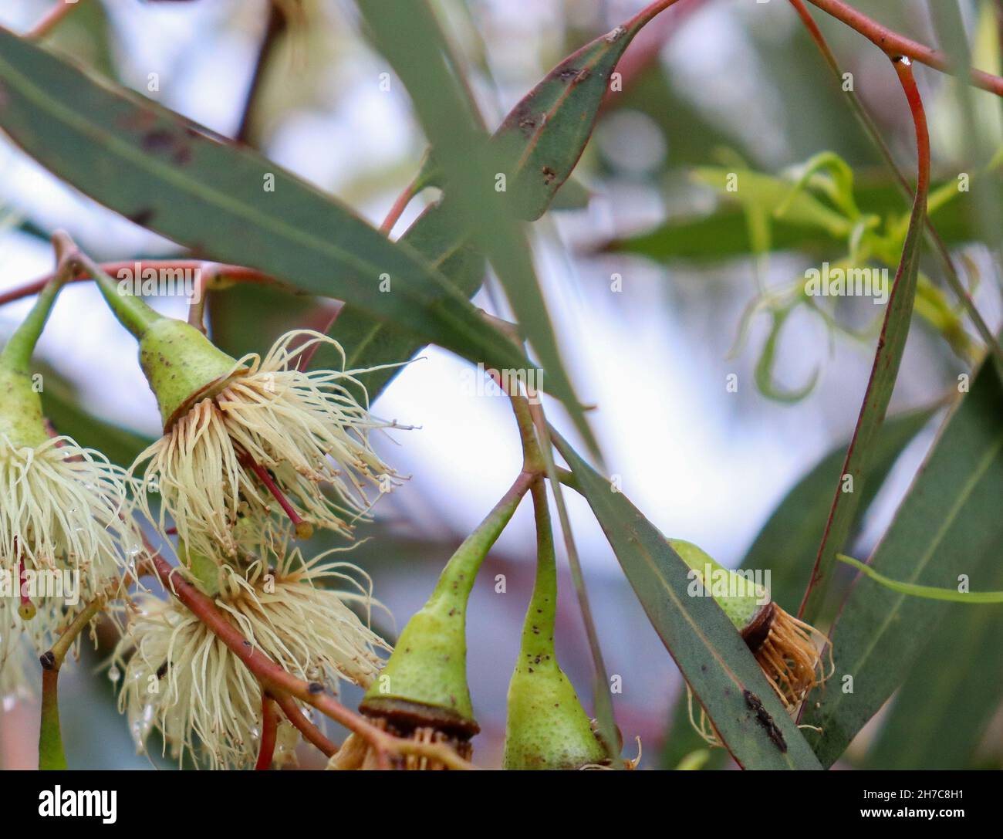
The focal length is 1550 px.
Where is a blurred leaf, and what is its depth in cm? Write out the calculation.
Position in the image: (783, 232)
Edge pixels: (600, 250), (1000, 199)
Span in pixels = sqrt((1000 - 600)^2 + (250 - 199)^2) = 403 px
Real span ≈ 7.1 cm
Depth = focal length * real span / span in pixels = 1550 * 7.1 / 403 = 27.3 cm
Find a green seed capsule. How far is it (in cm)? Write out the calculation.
Position in the image: (545, 681)
Edge pixels: (535, 484), (548, 767)
Span in pixels = sqrt((548 - 535)^2 + (767 - 484)^2) = 283 px
Real span ≈ 2.9 cm
Depth = focal length * real span / span in pixels = 1550 * 2.9 / 283 = 15.9 cm
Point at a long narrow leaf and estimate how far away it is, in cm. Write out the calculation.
Position in the image: (876, 380)
Edge pixels: (812, 621), (908, 67)
Span in pixels = sqrt((908 - 812)^2 + (621 - 67)^2) = 562 px
Real span ≈ 6.1 cm
Depth = focal length * real span / span in pixels = 1550 * 6.1 / 562 = 16.8 cm
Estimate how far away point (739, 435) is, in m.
0.36
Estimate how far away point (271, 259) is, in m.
0.15
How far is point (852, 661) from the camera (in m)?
0.18
